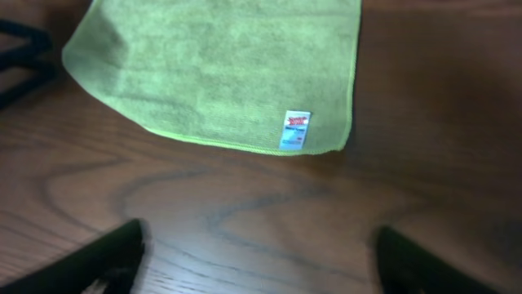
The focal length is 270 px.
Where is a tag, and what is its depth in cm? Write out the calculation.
Pixel: (298, 118)
Endpoints: (283, 128), (306, 133)
Span in the image = √((306 - 283)² + (133 - 128)²) = 24 px
Physical span ≈ 2.0 cm
Depth = focal length · physical span / span in the image = 270 · 2.0 / 24 = 22.5 cm
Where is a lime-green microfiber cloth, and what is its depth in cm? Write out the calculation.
Pixel: (201, 66)
Endpoints: (73, 77), (353, 77)
Span in the image = 353 - 73 = 280 px
Physical span ≈ 28.2 cm
Depth = focal length · physical span / span in the image = 270 · 28.2 / 280 = 27.2 cm
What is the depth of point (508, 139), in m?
0.21
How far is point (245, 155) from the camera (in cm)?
24.4
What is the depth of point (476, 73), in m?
0.23
